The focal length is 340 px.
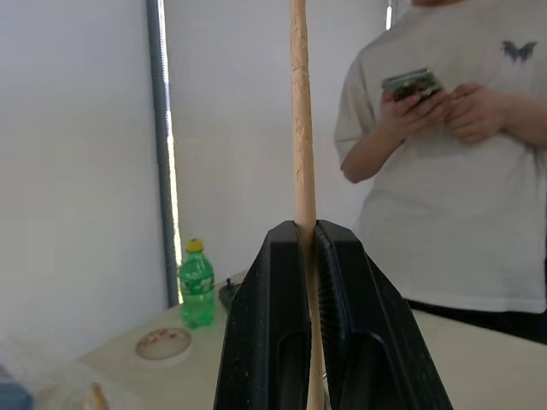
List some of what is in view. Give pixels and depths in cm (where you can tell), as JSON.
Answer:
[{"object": "phone", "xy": [409, 83], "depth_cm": 53.6}, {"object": "person", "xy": [461, 171]}]

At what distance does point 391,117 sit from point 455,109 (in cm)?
10.7

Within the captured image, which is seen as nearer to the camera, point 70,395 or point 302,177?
point 302,177

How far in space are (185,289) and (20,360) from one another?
250 millimetres

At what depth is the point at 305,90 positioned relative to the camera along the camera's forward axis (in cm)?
9.6

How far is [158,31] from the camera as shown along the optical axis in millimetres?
841

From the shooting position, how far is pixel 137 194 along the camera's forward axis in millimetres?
877

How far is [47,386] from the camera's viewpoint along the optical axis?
1.298ft

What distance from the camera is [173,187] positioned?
95.8 cm

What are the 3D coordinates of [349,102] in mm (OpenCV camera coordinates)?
(189, -256, 833)

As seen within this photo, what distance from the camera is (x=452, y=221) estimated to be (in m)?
0.68

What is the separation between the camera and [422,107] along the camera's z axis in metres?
0.56

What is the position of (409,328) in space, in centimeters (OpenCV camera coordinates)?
(2.6, 2.3, 6.3)

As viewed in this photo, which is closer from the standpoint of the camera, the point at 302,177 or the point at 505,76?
the point at 302,177

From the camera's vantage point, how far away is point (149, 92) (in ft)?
2.81

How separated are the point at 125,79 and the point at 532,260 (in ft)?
3.15

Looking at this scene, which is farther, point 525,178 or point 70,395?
point 525,178

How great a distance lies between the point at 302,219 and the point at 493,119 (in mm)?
644
